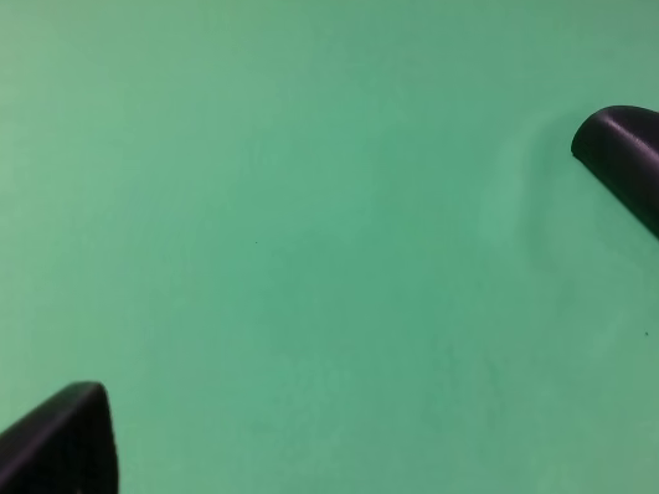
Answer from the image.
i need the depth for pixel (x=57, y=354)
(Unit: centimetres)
31.7 centimetres
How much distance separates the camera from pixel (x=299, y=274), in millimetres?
335 millimetres
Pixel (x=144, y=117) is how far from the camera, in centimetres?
40.3 centimetres
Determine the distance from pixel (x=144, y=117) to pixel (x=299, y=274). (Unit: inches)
5.3 inches
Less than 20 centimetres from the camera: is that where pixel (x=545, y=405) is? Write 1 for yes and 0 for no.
0
